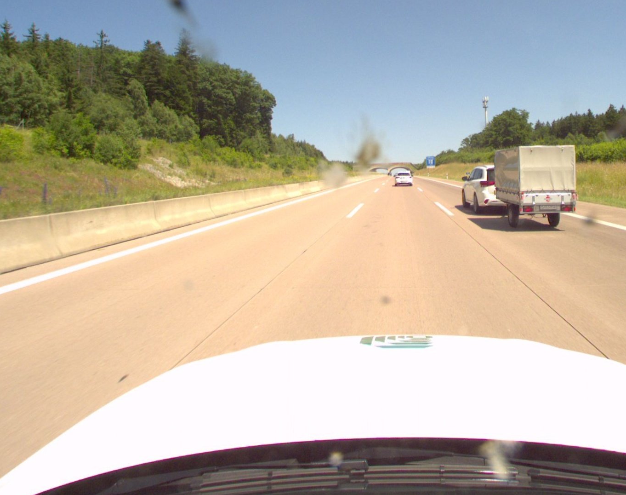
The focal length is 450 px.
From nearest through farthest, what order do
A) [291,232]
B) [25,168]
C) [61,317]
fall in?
[61,317] → [291,232] → [25,168]

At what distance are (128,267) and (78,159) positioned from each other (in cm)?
5210

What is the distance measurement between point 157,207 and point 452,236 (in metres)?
7.90

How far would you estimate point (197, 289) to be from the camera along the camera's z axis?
20.9 feet

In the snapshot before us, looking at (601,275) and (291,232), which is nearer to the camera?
(601,275)

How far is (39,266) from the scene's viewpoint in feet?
28.4

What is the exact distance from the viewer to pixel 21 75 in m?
62.1

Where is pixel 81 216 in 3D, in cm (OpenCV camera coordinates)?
(-459, -71, 1011)

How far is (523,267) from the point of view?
6.47 m

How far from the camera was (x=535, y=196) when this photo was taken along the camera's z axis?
28.9 ft

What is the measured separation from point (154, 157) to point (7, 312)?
7493 cm

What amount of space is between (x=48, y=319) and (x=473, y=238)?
24.6ft

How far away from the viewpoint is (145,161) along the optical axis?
69.6 m

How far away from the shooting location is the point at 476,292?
5.34m

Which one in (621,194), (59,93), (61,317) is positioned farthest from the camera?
(59,93)

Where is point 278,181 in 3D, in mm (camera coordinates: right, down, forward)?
(-1759, -3746, 25808)

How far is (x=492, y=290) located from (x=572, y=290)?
3.32ft

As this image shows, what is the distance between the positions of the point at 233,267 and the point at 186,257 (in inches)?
55.5

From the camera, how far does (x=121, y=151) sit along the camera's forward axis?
58.6 meters

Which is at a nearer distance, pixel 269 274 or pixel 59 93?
pixel 269 274

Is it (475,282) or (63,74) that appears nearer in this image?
(475,282)

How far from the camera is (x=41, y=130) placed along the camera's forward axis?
187ft

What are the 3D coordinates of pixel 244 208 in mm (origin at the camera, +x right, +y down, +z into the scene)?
(-2644, -1641, 18964)
